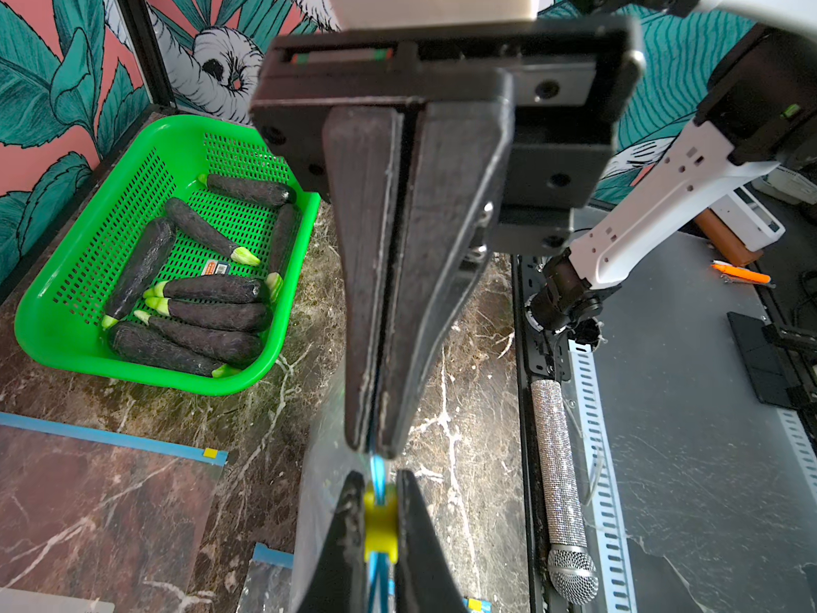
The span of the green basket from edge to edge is 0.27 m.
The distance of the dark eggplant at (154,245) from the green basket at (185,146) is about 0.17 m.
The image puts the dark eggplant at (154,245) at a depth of 0.49 m.
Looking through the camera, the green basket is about 0.56 m away.
